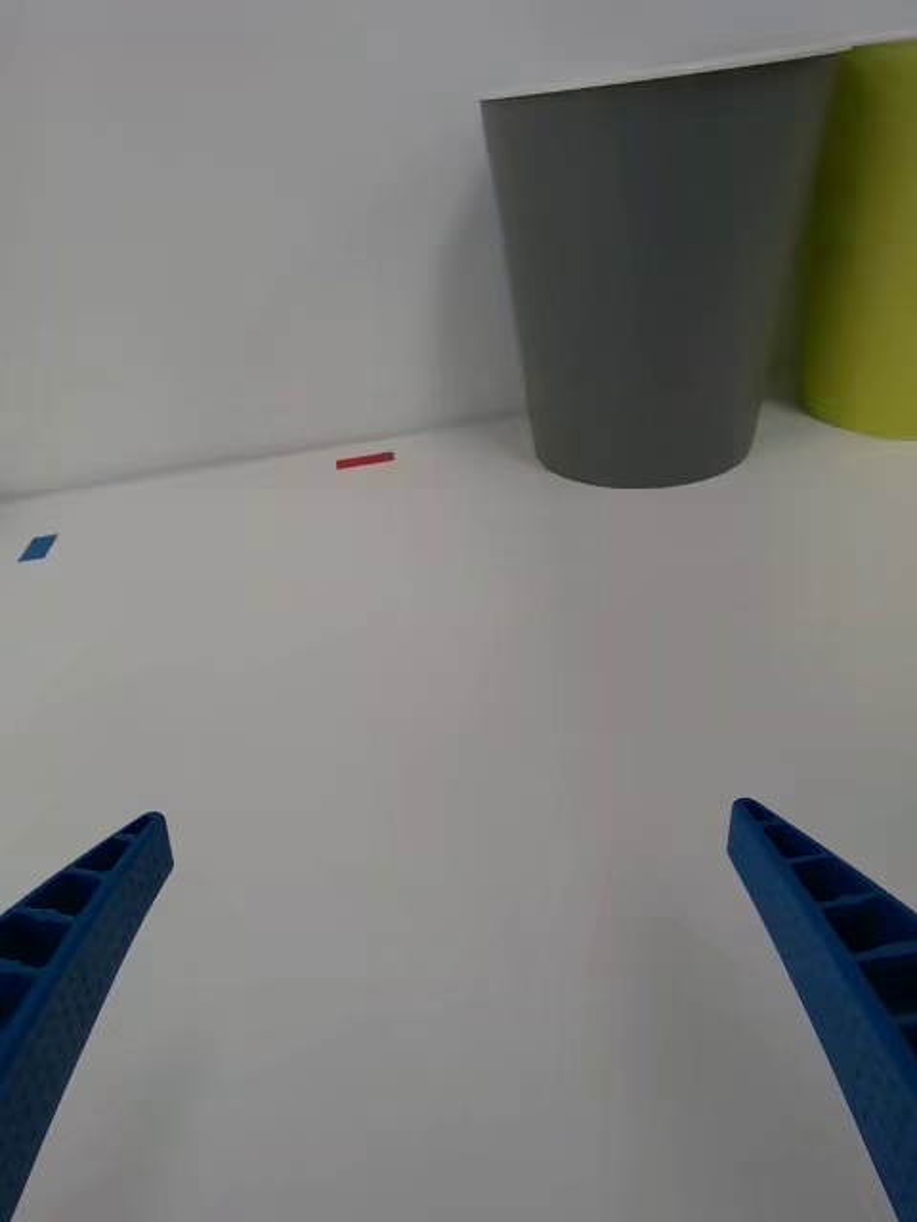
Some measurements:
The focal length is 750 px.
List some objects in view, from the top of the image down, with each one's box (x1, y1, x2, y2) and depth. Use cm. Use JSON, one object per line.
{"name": "yellow-green cup", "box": [800, 42, 917, 437], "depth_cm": 51.1}
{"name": "gray cup", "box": [481, 55, 835, 487], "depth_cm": 40.4}

